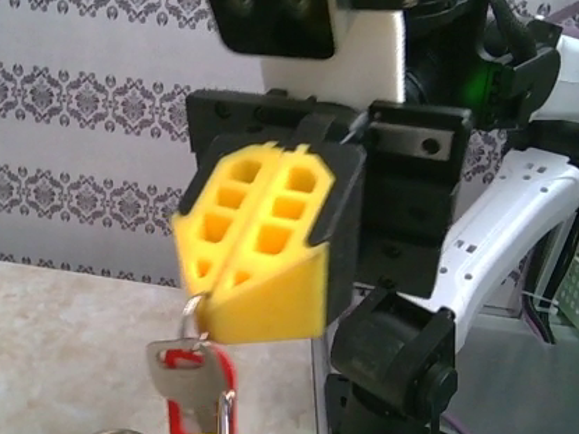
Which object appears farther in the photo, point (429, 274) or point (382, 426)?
point (382, 426)

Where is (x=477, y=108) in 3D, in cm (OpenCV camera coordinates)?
(9.3, -5.3, 29.2)

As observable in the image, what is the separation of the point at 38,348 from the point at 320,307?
45.6 centimetres

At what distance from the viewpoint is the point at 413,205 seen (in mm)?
200

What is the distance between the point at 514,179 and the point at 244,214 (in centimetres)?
37.9

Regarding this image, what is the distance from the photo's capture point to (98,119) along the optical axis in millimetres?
685

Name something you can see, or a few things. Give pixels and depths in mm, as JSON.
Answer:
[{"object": "key", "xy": [183, 359], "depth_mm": 140}]

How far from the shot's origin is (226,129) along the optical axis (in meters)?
0.208

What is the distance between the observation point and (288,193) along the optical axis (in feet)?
0.550

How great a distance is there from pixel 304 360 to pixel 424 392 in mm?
216

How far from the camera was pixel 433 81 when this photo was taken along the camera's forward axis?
270 mm

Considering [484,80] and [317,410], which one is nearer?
[484,80]

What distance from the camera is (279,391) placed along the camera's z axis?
0.529 meters

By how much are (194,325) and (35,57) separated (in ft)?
2.054

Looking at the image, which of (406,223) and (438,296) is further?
(438,296)

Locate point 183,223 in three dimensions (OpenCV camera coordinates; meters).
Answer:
(-0.033, 0.002, 0.167)

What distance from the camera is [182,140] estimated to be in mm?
694

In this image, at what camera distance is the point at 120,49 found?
2.153 feet
